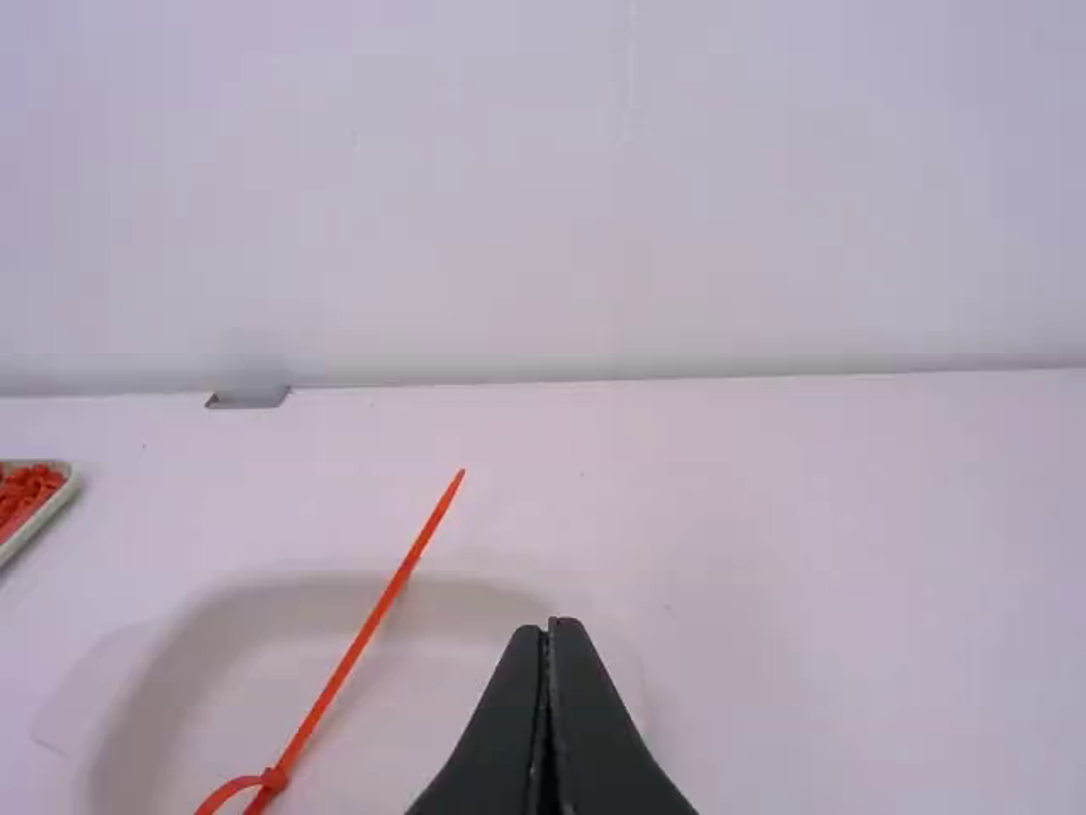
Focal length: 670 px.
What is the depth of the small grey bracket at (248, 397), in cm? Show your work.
Actual size ≈ 6.8 cm
Edges: (209, 397), (284, 397)
Apparent size = 284 - 209 = 75 px
Depth = focal length × actual size / apparent size = 670 × 6.8 / 75 = 60.7 cm
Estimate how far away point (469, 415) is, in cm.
53.7
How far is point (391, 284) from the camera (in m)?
0.553
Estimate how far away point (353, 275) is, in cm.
54.9
